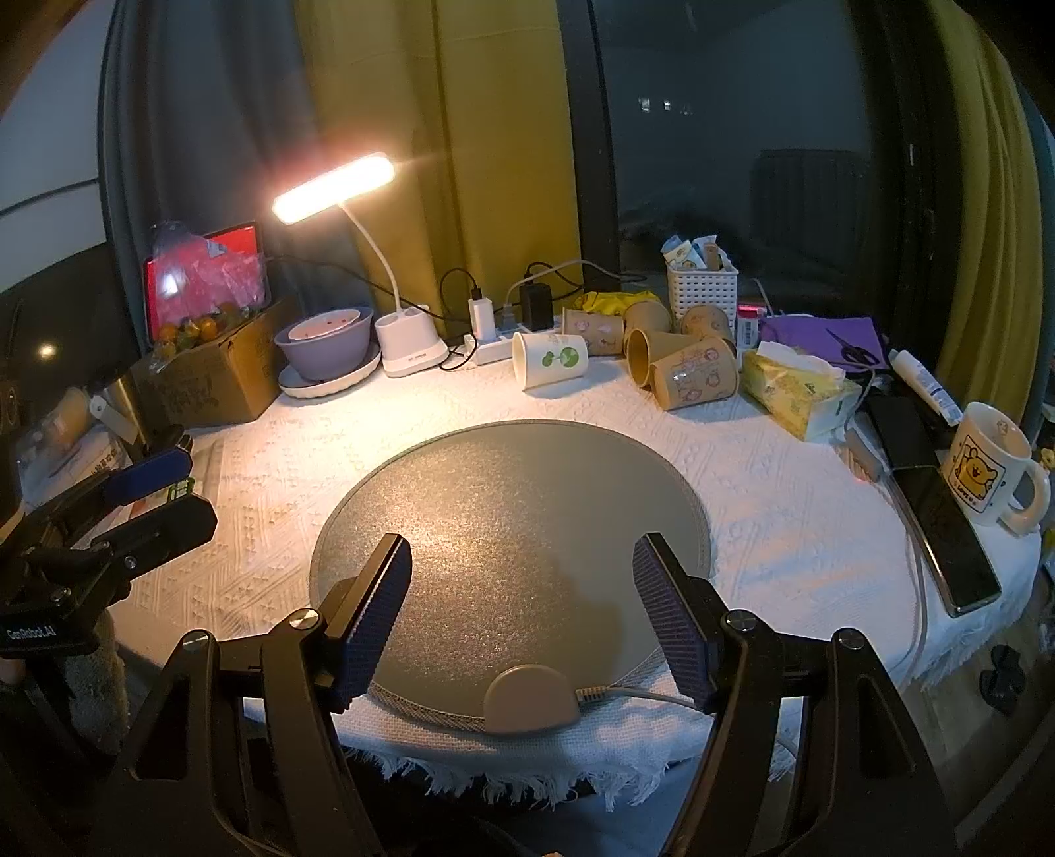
Q: Does the lamp miss out on being the more distant of it and the brown cup at (x=697, y=373) from the lens? Return JSON.
A: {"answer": "no"}
Q: A crop window starts centred on the image; to bring it closer to the white basket at (x=690, y=287), should it slide left or right? Return JSON.
A: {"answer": "right"}
Q: A rope from the camera is just long enough to reach the brown cup at (x=697, y=373). Would it reach the lamp too? Return JSON.
A: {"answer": "no"}
Q: If a spotlight sweeping sideways lit the brown cup at (x=697, y=373) first and then the lamp, which way was it moving, left or right? Return JSON.
A: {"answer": "left"}
Q: To widen the gap between the lamp and the brown cup at (x=697, y=373) by moving only the lamp, should it be shoved left or right in the image? Return JSON.
A: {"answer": "left"}
Q: Where would you grab the white basket at (x=690, y=287), its left or right side, to pull it out toward the nearest side edge of the image? Return JSON.
A: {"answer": "right"}
